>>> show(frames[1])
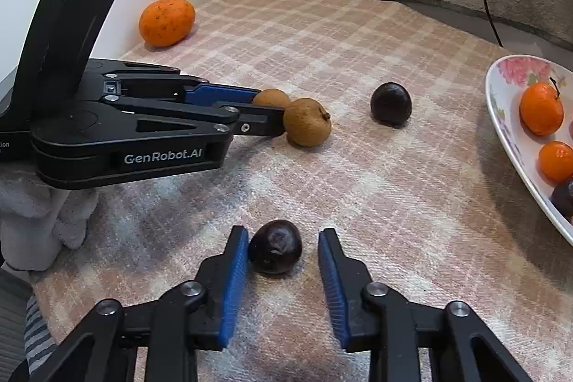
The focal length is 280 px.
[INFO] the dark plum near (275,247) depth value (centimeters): 11.0
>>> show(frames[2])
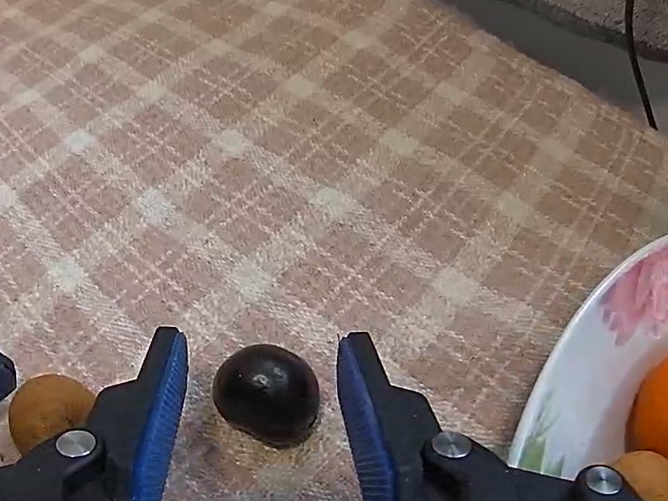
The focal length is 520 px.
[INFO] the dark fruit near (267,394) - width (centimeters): 2.8
